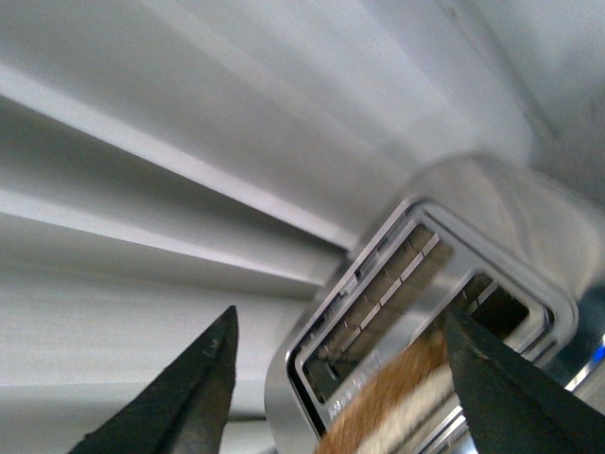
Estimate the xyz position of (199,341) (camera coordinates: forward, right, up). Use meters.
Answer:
(0.082, -0.022, -0.024)

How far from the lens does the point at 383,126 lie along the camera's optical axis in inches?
13.36

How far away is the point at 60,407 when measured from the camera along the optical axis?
358 mm

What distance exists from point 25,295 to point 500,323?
0.948 ft

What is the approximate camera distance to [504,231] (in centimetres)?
20.4

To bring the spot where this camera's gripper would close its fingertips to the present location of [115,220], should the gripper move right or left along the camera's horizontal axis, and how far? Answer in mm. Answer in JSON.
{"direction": "left", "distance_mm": 131}

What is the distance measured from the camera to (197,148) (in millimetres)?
258

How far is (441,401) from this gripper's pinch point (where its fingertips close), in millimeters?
134

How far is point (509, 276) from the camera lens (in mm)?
195

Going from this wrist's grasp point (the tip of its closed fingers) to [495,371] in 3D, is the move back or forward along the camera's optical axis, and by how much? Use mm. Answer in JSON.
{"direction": "back", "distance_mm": 22}

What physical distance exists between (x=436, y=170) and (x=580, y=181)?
8.03 inches

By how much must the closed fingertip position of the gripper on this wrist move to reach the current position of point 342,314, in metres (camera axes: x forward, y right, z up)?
(0.171, 0.021, -0.037)

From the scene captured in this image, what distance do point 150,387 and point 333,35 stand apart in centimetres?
25.2

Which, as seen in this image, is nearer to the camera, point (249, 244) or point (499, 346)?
point (499, 346)

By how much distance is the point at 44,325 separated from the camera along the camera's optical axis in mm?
251

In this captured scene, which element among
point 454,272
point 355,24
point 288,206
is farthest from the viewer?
point 288,206

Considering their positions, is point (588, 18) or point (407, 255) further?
point (588, 18)

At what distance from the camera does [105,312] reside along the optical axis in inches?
10.77

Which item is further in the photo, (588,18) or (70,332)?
(588,18)

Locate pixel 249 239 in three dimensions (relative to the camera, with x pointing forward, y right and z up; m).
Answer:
(0.316, -0.045, -0.007)

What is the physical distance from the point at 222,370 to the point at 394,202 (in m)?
0.203

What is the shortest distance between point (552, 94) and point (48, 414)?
1.966 feet

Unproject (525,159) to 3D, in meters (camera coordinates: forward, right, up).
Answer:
(0.401, 0.238, 0.078)

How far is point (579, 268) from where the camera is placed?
0.174 meters

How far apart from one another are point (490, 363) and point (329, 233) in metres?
0.268

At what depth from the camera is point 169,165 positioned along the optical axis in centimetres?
25.2

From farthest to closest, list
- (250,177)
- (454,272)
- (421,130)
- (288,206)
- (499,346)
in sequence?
(421,130) → (288,206) → (250,177) → (454,272) → (499,346)
